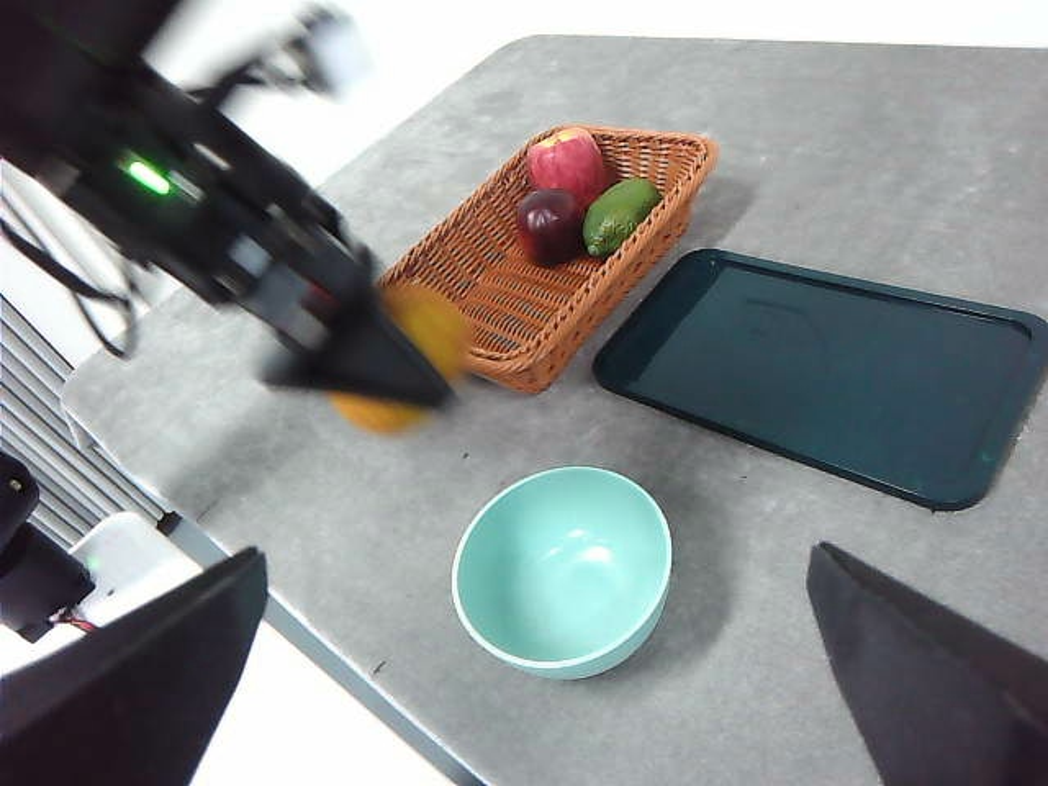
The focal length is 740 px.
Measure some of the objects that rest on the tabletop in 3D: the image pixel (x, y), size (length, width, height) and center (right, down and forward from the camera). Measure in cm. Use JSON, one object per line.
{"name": "mint green bowl", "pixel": [564, 573], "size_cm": [11.8, 11.6, 5.8], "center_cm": [2.8, 10.4, 40.9]}

